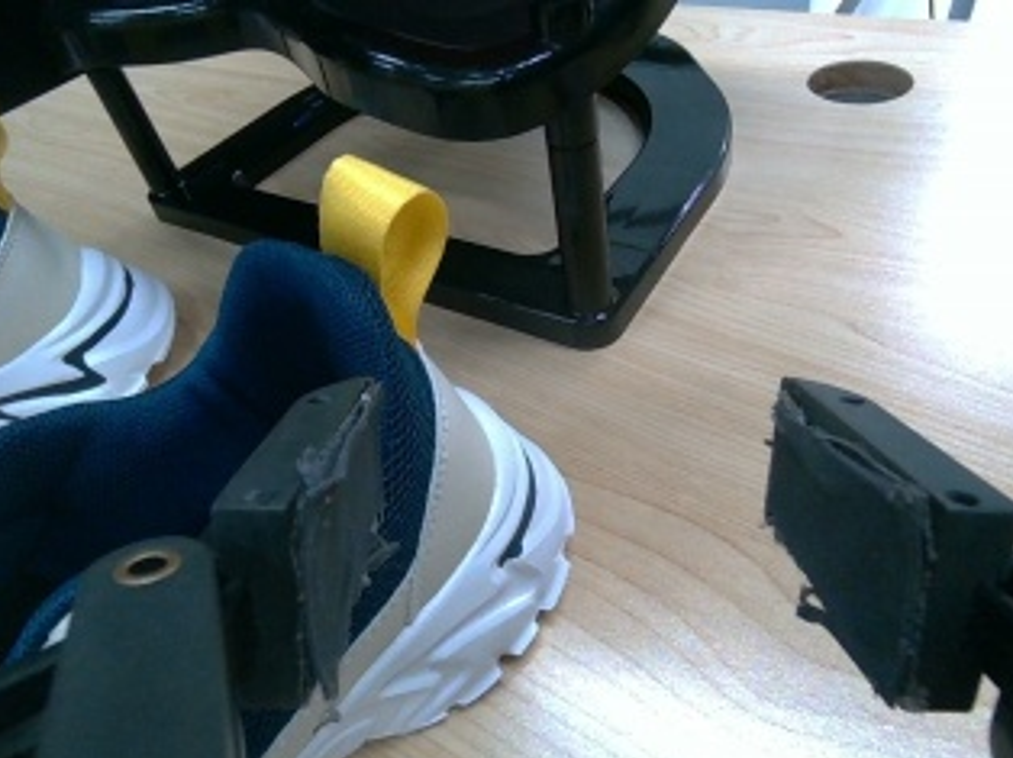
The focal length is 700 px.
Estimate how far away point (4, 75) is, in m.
0.56
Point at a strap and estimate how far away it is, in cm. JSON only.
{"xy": [385, 217], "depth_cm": 13.1}
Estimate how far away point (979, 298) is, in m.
0.24
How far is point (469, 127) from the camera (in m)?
0.19
